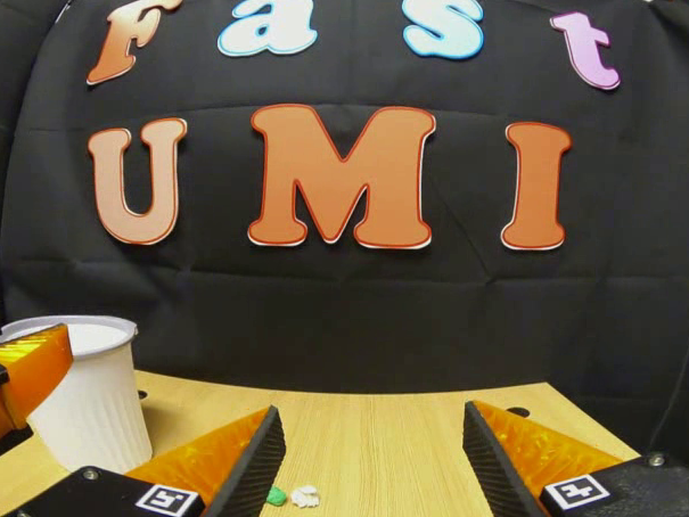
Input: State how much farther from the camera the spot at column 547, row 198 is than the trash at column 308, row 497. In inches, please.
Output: 9.3
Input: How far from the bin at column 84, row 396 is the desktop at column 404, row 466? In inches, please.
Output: 17.8
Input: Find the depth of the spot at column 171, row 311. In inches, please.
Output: 26.8
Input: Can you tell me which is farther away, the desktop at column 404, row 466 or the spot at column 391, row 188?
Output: spot at column 391, row 188
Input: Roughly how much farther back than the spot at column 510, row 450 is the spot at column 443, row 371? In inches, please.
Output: 23.3
